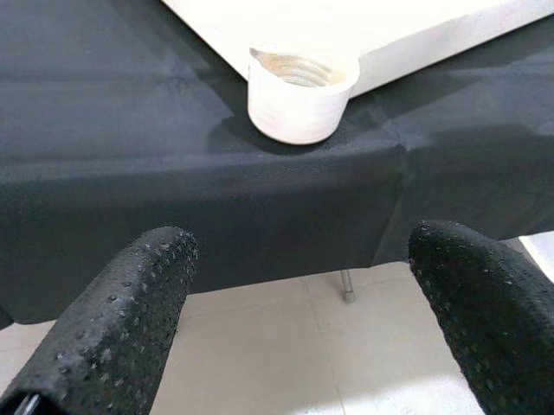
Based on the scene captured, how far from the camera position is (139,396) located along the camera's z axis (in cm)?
6.5

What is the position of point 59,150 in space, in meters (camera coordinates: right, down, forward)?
(-0.113, -0.029, 0.180)

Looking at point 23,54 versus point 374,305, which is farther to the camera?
point 374,305

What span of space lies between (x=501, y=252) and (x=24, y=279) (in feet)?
0.750

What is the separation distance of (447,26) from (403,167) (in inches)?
4.23

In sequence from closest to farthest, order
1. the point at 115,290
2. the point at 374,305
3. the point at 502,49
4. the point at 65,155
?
the point at 115,290 → the point at 65,155 → the point at 502,49 → the point at 374,305

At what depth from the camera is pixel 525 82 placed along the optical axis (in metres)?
0.263

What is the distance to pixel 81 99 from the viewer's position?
198mm

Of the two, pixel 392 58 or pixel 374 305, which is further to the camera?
pixel 374 305

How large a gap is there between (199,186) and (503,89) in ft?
0.733

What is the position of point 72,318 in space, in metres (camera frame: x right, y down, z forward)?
(-0.035, 0.019, 0.060)

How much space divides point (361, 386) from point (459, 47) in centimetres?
72.2

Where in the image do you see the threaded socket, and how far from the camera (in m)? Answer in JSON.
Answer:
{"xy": [301, 90], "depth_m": 0.171}

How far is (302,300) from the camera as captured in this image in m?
0.870

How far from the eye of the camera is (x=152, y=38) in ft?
0.775

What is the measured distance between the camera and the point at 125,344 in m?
0.060

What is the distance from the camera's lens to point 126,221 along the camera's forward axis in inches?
7.51

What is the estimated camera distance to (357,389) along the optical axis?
775 mm
